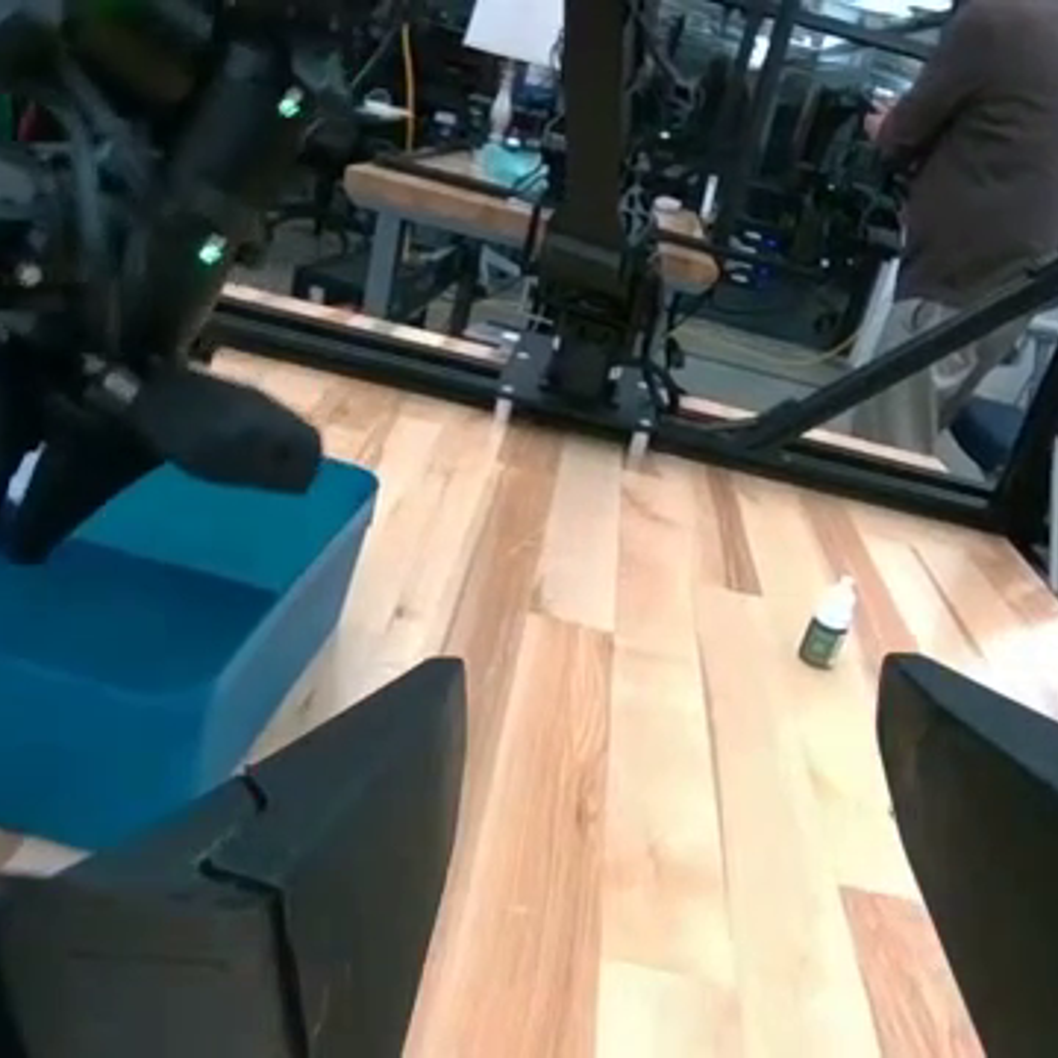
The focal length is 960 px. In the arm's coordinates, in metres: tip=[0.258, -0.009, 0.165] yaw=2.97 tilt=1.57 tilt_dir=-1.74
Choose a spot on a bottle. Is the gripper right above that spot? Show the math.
Bottle: pixel (827, 633)
Spot straight below the gripper: below the image
Offset right in the image ~ 0.143 m
Offset up in the image ~ 0.347 m
Image right, in the arm's axes = (cos(yaw), sin(yaw)) = (cos(2.97), sin(2.97)) = (-0.985, 0.171)
Image up, in the arm's axes = (-sin(yaw), cos(yaw)) = (-0.171, -0.985)
Move = offset right * image right + offset up * image up = 0.143 * (-0.985, 0.171) + 0.347 * (-0.171, -0.985) = (-0.200, -0.317) m
New position = tip + move = (0.258, -0.009) + (-0.200, -0.317) = (0.058, -0.326) m
Length of the move = sqrt((-0.200)**2 + (-0.317)**2) = 0.375 m
Lined up (within 0.02 m)? 0.375 >= 0.02, so no
